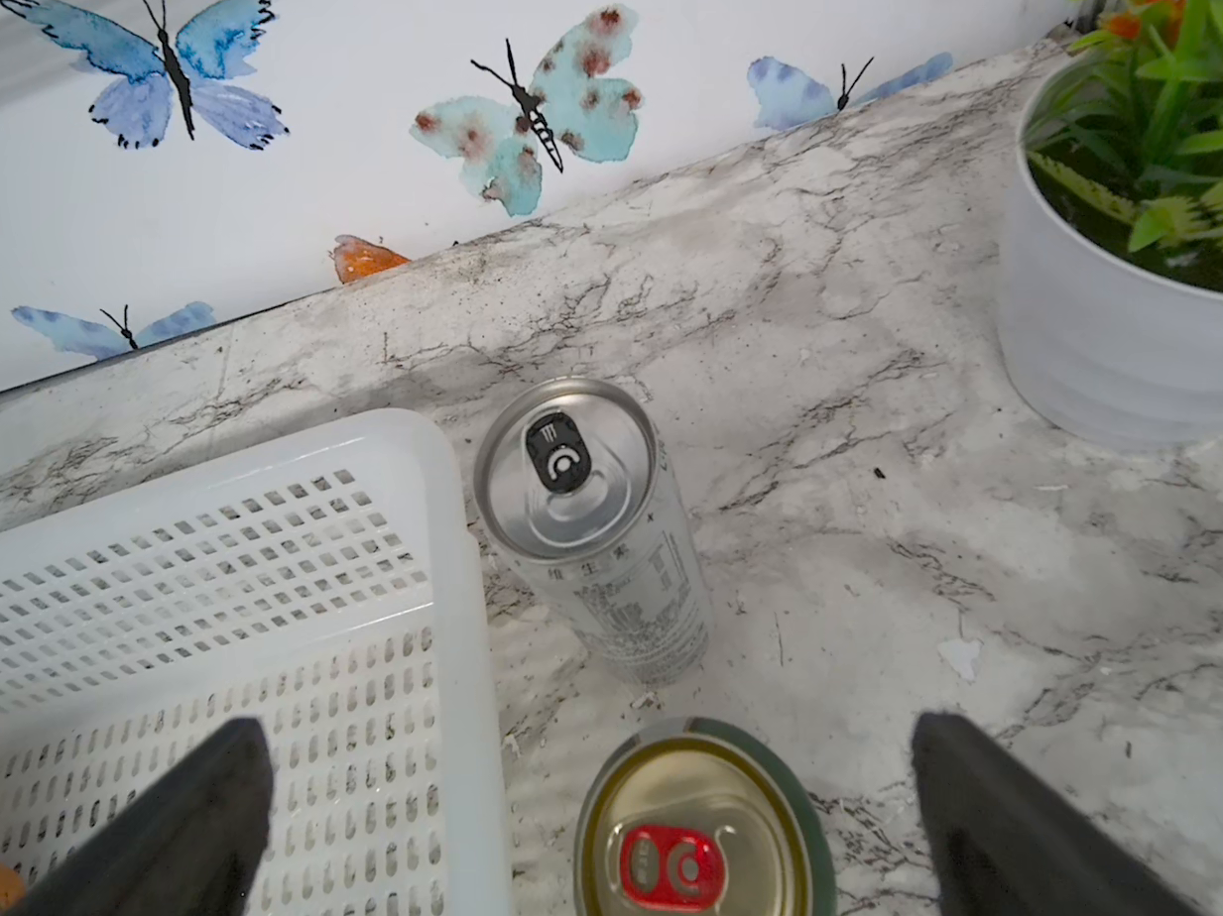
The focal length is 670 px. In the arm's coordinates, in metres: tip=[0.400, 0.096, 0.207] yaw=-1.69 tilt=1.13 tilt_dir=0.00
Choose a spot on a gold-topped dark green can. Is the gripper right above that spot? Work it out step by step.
Gold-topped dark green can: at (702, 854)
Spot straight below the gripper: (669, 828)
Offset right in the picture ≈ 0.008 m
Offset up in the picture ≈ -0.004 m
Picture right, in the arm's axes = (cos(yaw), sin(yaw)) = (cos(-1.69), sin(-1.69)) = (-0.119, -0.993)
Picture up, in the arm's axes = (-sin(yaw), cos(yaw)) = (0.993, -0.119)
Move = offset right × picture right + offset up × picture up = 0.008 × (-0.119, -0.993) + (-0.004) × (0.993, -0.119) = (-0.005, -0.007) m
Target = tip + move = (0.400, 0.096) + (-0.005, -0.007) = (0.395, 0.089) m
Distance to move = √((-0.005)² + (-0.007)²) = 0.009 m
Lined up (within 0.02 m)? 0.009 < 0.02, so yes
